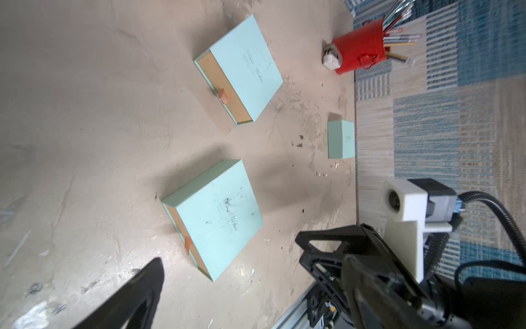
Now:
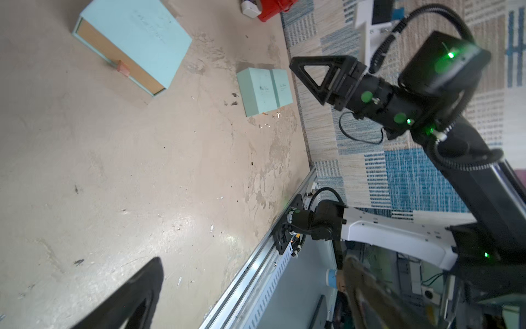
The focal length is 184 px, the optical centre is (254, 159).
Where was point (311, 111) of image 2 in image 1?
[368, 169]
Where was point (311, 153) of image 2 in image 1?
[360, 214]
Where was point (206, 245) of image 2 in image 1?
[242, 289]
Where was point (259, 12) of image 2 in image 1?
[338, 66]
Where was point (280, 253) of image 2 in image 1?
[311, 325]
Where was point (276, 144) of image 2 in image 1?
[329, 196]
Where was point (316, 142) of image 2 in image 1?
[368, 203]
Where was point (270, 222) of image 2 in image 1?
[307, 283]
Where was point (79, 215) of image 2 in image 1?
[150, 223]
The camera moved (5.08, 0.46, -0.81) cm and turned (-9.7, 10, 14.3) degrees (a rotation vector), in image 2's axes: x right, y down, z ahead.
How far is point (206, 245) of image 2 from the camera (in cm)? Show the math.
Match in image 1: (242, 289)
Lens distortion: small, but non-square pixels can throw off triangulation
Depth: about 29.1 cm
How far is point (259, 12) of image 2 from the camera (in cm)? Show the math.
Match in image 1: (338, 66)
Lens distortion: small, but non-square pixels can throw off triangulation
Depth: about 44.2 cm
